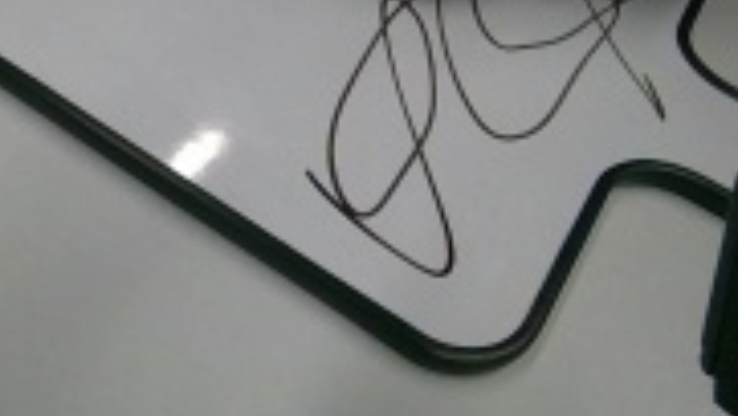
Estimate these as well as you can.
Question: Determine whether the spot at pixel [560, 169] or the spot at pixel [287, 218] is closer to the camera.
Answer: spot at pixel [287, 218]

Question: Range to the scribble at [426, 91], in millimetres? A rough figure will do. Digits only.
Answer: 215

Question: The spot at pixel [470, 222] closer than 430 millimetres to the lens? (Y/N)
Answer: Y

